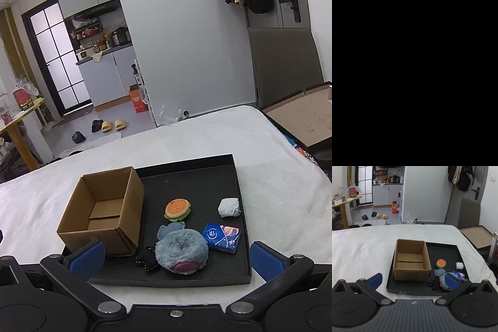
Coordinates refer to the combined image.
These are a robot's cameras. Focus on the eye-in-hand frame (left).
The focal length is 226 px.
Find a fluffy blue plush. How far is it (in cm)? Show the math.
Position in the image: (181, 251)
Edge pixels: (156, 243), (208, 253)
Apparent size = √((208 − 156)² + (253 − 243)²) = 53 px
Physical size ≈ 9.7 cm
Depth = focal length × physical size ÷ apparent size = 226 × 9.7 ÷ 53 = 41.4 cm
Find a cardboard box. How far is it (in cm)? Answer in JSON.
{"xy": [104, 212], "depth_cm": 57.0}
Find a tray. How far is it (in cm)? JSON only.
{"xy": [243, 230], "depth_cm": 44.6}
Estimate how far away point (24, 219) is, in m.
0.669
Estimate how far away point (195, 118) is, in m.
0.893
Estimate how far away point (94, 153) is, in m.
0.883
